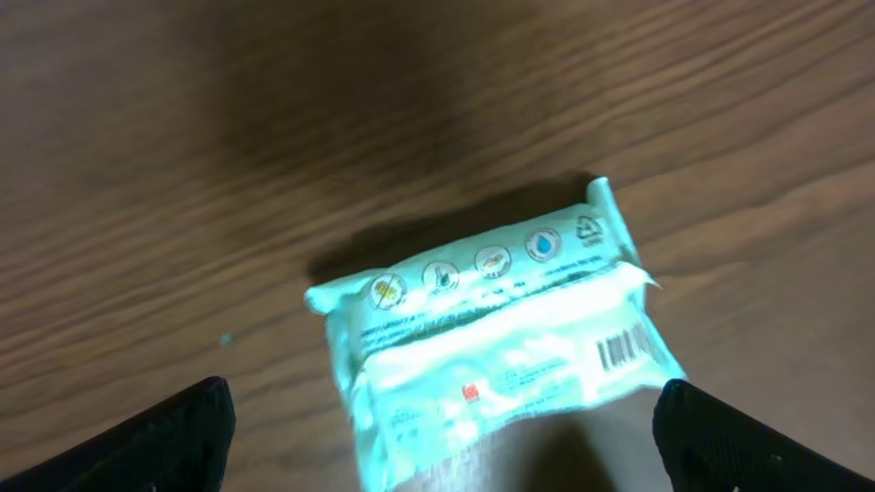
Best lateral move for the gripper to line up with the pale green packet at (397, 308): left.
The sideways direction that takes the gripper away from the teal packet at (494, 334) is left.
